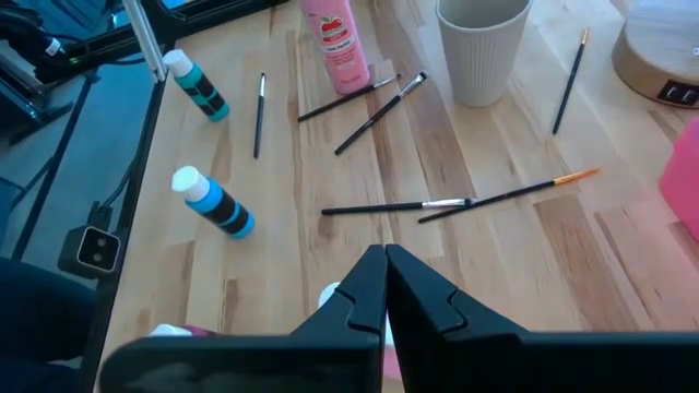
Prompt: Do you know how wide the white cap @ <190, 183> is?
Response: 3.3 cm

Prompt: Find the depth of the pink bottle @ <335, 45>.
Response: 39.0 cm

Prompt: I need to know which is nearer the camera, the white cap @ <190, 183> or the teal paint bottle @ <192, 81>.
Response: the white cap

